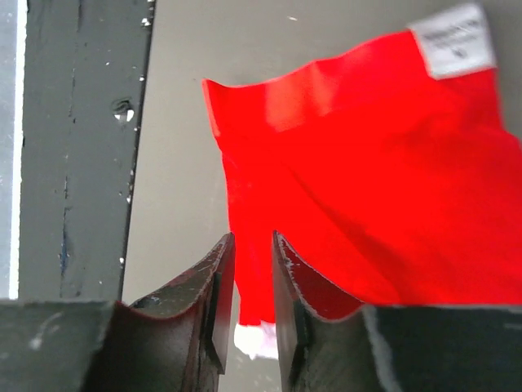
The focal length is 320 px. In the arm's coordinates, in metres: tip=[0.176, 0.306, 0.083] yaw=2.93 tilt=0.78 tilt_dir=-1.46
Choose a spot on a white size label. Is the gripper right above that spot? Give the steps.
White size label: at (453, 41)
Where the gripper would land: (279, 219)
Error right in the picture ≈ 0.089 m
Error up in the picture ≈ 0.099 m
Picture right, in the arm's axes = (cos(yaw), sin(yaw)) = (cos(2.93), sin(2.93)) = (-0.978, 0.210)
Picture up, in the arm's axes = (-sin(yaw), cos(yaw)) = (-0.210, -0.978)
Move = error right × picture right + error up × picture up = 0.089 × (-0.978, 0.210) + 0.099 × (-0.210, -0.978) = (-0.108, -0.078) m
Target = tip + move = (0.176, 0.306) + (-0.108, -0.078) = (0.068, 0.228) m
Length of the move = √((-0.108)² + (-0.078)²) = 0.133 m
Lined up (within 0.02 m)? 0.133 ≥ 0.02, so no
